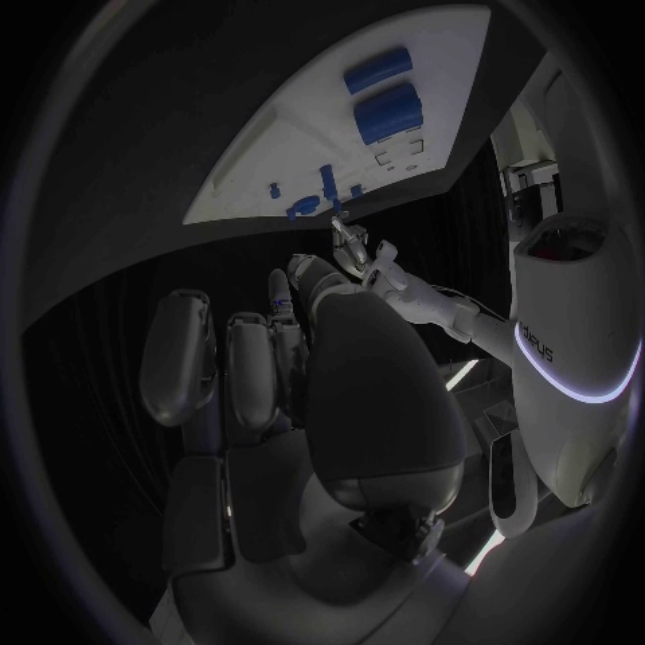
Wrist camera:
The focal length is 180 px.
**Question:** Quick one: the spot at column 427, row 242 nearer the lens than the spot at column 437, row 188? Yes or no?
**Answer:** No.

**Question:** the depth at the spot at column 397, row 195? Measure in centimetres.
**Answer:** The depth is 51.0 centimeters.

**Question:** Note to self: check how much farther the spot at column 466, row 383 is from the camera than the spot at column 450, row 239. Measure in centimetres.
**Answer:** My estimate is 118.8 centimeters.

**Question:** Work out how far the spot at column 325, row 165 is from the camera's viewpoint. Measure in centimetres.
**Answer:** Maybe 19.8 centimeters.

